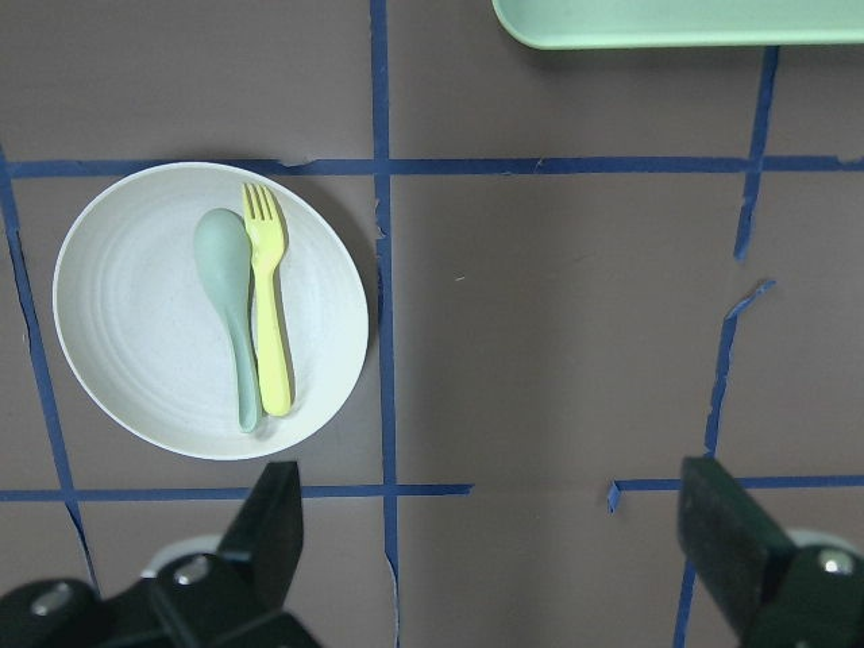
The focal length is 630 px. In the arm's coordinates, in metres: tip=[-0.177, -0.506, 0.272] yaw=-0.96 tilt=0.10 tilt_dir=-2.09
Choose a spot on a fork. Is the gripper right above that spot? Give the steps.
Fork: pixel (262, 219)
Spot straight below the gripper: (450, 258)
Error right in the image ≈ -0.118 m
Error up in the image ≈ 0.032 m
Image right, in the arm's axes = (cos(yaw), sin(yaw)) = (cos(-0.96), sin(-0.96)) = (0.574, -0.819)
Image up, in the arm's axes = (-sin(yaw), cos(yaw)) = (0.819, 0.574)
Move = error right × image right + error up × image up = -0.118 × (0.574, -0.819) + 0.032 × (0.819, 0.574) = (-0.042, 0.115) m
New position = tip + move = (-0.177, -0.506) + (-0.042, 0.115) = (-0.219, -0.391) m
Distance to move = √((-0.042)² + 0.115²) = 0.122 m
Lined up (within 0.02 m)? 0.122 ≥ 0.02, so no
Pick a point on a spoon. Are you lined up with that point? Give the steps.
Spoon: pixel (223, 253)
Spot straight below the gripper: (450, 258)
Error right in the image ≈ -0.146 m
Error up in the image ≈ 0.011 m
Image right, in the arm's axes = (cos(yaw), sin(yaw)) = (cos(-0.96), sin(-0.96)) = (0.574, -0.819)
Image up, in the arm's axes = (-sin(yaw), cos(yaw)) = (0.819, 0.574)
Move = error right × image right + error up × image up = -0.146 × (0.574, -0.819) + 0.011 × (0.819, 0.574) = (-0.075, 0.126) m
New position = tip + move = (-0.177, -0.506) + (-0.075, 0.126) = (-0.252, -0.380) m
Distance to move = √((-0.075)² + 0.126²) = 0.147 m
Lined up (within 0.02 m)? 0.147 ≥ 0.02, so no
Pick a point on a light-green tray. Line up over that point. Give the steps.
Light-green tray: pixel (542, 23)
Spot straight below the gripper: (450, 258)
Error right in the image ≈ 0.057 m
Error up in the image ≈ 0.142 m
Image right, in the arm's axes = (cos(yaw), sin(yaw)) = (cos(-0.96), sin(-0.96)) = (0.574, -0.819)
Image up, in the arm's axes = (-sin(yaw), cos(yaw)) = (0.819, 0.574)
Move = error right × image right + error up × image up = 0.057 × (0.574, -0.819) + 0.142 × (0.819, 0.574) = (0.149, 0.035) m
New position = tip + move = (-0.177, -0.506) + (0.149, 0.035) = (-0.028, -0.471) m
Distance to move = √(0.149² + 0.035²) = 0.153 m
Already lined up (within 0.02 m)? 0.153 ≥ 0.02, so no
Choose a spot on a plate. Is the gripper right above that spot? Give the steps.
Plate: pixel (145, 344)
Spot straight below the gripper: (450, 258)
Error right in the image ≈ -0.211 m
Error up in the image ≈ -0.054 m
Image right, in the arm's axes = (cos(yaw), sin(yaw)) = (cos(-0.96), sin(-0.96)) = (0.574, -0.819)
Image up, in the arm's axes = (-sin(yaw), cos(yaw)) = (0.819, 0.574)
Move = error right × image right + error up × image up = -0.211 × (0.574, -0.819) + (-0.054) × (0.819, 0.574) = (-0.165, 0.142) m
New position = tip + move = (-0.177, -0.506) + (-0.165, 0.142) = (-0.342, -0.364) m
Distance to move = √((-0.165)² + 0.142²) = 0.218 m
Lined up (within 0.02 m)? 0.218 ≥ 0.02, so no
